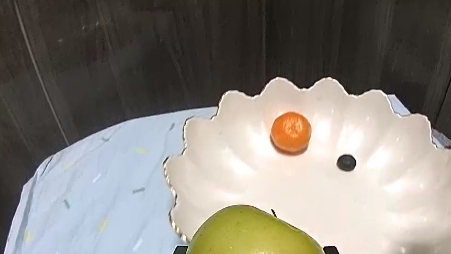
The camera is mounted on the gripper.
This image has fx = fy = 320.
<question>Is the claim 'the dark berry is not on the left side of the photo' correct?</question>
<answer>Yes</answer>
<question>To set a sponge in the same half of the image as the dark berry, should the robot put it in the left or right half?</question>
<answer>Right</answer>
